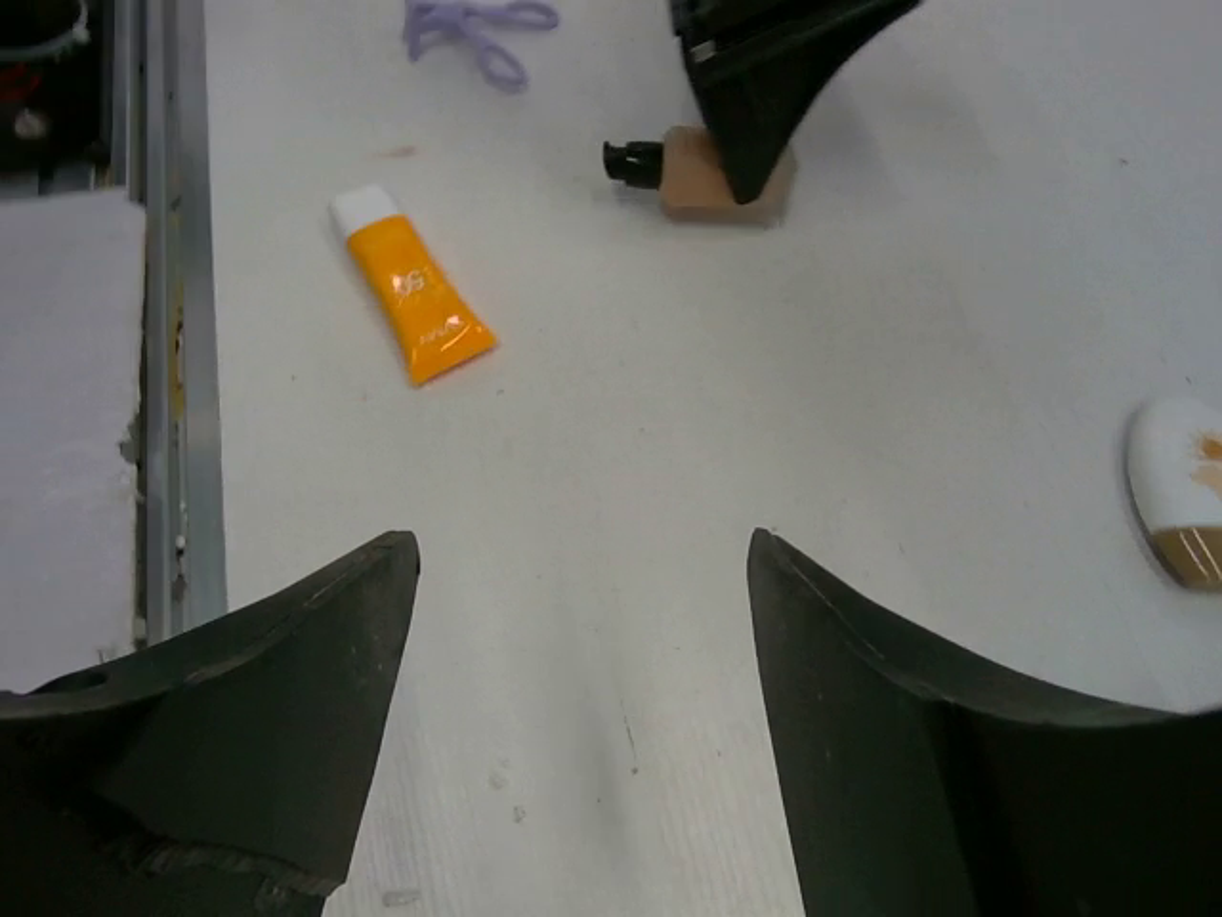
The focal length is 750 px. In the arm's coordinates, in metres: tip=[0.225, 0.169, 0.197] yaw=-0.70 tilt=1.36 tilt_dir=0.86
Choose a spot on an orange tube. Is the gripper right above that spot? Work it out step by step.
Orange tube: at (440, 333)
Going straight down, the gripper lands at: (573, 705)
Gap right in the picture ≈ -0.071 m
Gap up in the picture ≈ 0.171 m
Picture right, in the arm's axes = (cos(yaw), sin(yaw)) = (cos(-0.70), sin(-0.70)) = (0.765, -0.644)
Picture up, in the arm's axes = (-sin(yaw), cos(yaw)) = (0.644, 0.765)
Move = gap right × picture right + gap up × picture up = -0.071 × (0.765, -0.644) + 0.171 × (0.644, 0.765) = (0.056, 0.177) m
New position = tip + move = (0.225, 0.169) + (0.056, 0.177) = (0.281, 0.346) m
Distance to move = √(0.056² + 0.177²) = 0.186 m
Lined up (within 0.02 m)? 0.186 ≥ 0.02, so no
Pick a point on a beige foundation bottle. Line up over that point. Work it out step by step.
Beige foundation bottle: at (680, 167)
Going straight down, the gripper lands at: (573, 705)
Gap right in the picture ≈ 0.047 m
Gap up in the picture ≈ 0.263 m
Picture right, in the arm's axes = (cos(yaw), sin(yaw)) = (cos(-0.70), sin(-0.70)) = (0.765, -0.644)
Picture up, in the arm's axes = (-sin(yaw), cos(yaw)) = (0.644, 0.765)
Move = gap right × picture right + gap up × picture up = 0.047 × (0.765, -0.644) + 0.263 × (0.644, 0.765) = (0.205, 0.171) m
New position = tip + move = (0.225, 0.169) + (0.205, 0.171) = (0.430, 0.340) m
Distance to move = √(0.205² + 0.171²) = 0.267 m
Already lined up (within 0.02 m)? 0.267 ≥ 0.02, so no
